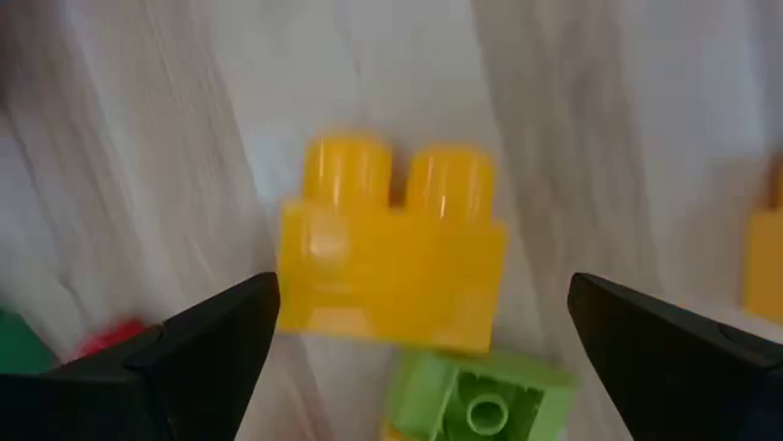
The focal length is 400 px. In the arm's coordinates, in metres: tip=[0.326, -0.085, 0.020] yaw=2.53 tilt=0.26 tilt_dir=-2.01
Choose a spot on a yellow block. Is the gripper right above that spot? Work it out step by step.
Yellow block: pixel (392, 262)
Going straight down, the gripper lands at: (430, 293)
Error right in the image ≈ -0.011 m
Error up in the image ≈ 0.008 m
Image right, in the arm's axes = (cos(yaw), sin(yaw)) = (cos(2.53), sin(2.53)) = (-0.819, 0.574)
Image up, in the arm's axes = (-sin(yaw), cos(yaw)) = (-0.574, -0.819)
Move = error right * image right + error up * image up = -0.011 * (-0.819, 0.574) + 0.008 * (-0.574, -0.819) = (0.004, -0.013) m
New position = tip + move = (0.326, -0.085) + (0.004, -0.013) = (0.330, -0.098) m
Length of the move = sqrt(0.004^2 + (-0.013)^2) = 0.014 m
Lined up (within 0.02 m)? 0.014 < 0.02, so yes
